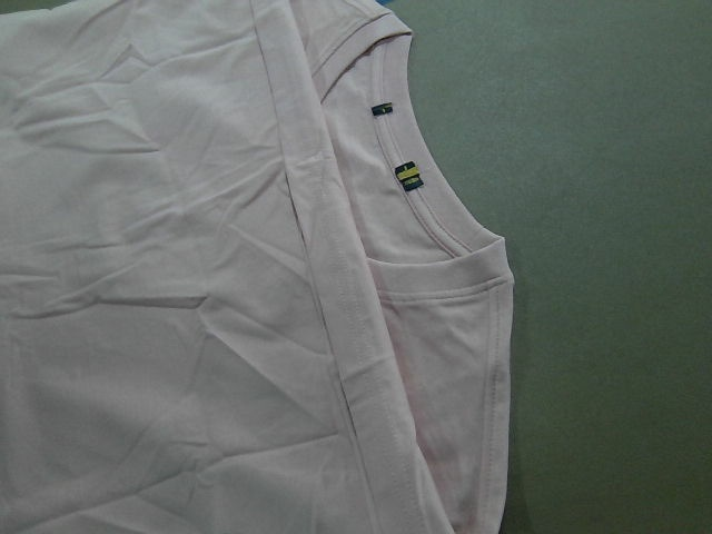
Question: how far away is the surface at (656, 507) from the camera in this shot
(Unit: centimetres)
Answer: About 21.6 centimetres.

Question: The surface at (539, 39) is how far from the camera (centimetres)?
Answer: About 30.6 centimetres.

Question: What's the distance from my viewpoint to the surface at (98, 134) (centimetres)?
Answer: About 35.7 centimetres.

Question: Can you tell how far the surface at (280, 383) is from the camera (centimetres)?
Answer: About 26.9 centimetres.

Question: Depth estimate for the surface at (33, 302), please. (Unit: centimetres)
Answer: About 32.1 centimetres.

